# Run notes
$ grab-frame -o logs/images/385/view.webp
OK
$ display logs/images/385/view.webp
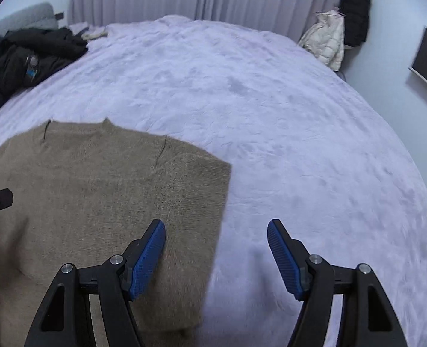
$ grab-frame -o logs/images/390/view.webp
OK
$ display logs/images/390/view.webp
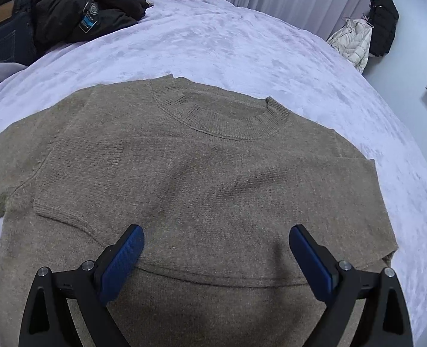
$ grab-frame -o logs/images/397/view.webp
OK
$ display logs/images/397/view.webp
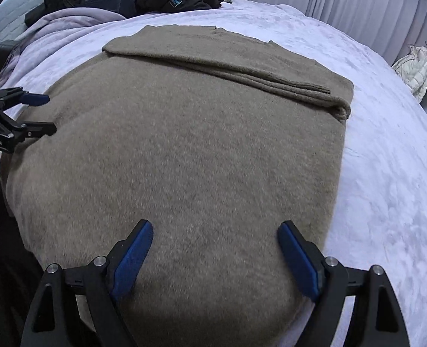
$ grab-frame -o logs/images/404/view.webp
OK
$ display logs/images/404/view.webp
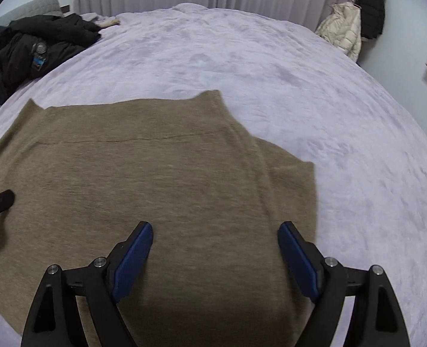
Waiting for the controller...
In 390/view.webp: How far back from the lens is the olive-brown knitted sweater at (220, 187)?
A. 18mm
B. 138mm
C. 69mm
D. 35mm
B. 138mm
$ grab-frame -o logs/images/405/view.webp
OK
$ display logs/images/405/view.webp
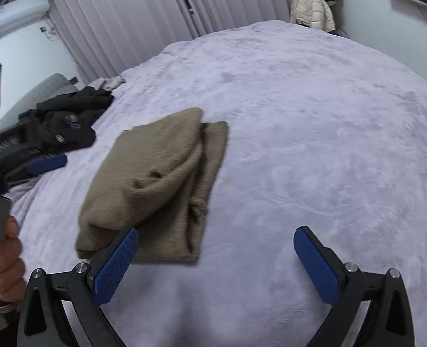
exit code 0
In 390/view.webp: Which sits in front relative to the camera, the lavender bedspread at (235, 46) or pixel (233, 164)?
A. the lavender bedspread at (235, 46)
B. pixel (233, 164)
B. pixel (233, 164)
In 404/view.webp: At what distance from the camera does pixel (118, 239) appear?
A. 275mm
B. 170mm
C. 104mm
C. 104mm
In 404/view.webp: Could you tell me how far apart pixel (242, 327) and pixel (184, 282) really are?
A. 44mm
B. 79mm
A. 44mm
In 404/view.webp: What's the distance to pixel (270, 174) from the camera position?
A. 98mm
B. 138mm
B. 138mm
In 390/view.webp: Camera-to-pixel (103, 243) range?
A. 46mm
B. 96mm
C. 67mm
B. 96mm
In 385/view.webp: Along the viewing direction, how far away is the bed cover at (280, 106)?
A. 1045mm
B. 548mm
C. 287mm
C. 287mm
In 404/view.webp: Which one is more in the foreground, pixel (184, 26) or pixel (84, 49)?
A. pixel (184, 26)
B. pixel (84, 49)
B. pixel (84, 49)
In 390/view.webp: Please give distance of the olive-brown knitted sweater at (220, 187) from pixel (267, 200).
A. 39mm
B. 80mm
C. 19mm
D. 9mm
A. 39mm
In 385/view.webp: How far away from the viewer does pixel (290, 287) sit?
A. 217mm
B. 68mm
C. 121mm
B. 68mm
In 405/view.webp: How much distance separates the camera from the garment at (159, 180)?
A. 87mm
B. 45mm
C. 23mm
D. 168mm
D. 168mm
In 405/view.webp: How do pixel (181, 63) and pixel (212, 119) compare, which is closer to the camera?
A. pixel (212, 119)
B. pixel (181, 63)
A. pixel (212, 119)
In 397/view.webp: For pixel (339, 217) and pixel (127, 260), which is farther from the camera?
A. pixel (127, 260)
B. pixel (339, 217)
B. pixel (339, 217)
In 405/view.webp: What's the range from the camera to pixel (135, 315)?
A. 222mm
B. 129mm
B. 129mm
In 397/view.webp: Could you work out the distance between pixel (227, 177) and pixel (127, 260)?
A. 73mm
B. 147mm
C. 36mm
A. 73mm
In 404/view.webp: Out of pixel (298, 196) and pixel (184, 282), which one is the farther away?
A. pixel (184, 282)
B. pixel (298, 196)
B. pixel (298, 196)
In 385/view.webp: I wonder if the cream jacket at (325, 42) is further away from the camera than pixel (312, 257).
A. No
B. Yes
B. Yes
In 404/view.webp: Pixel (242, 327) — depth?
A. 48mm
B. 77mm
B. 77mm
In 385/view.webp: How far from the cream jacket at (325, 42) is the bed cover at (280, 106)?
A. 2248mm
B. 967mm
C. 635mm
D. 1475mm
D. 1475mm
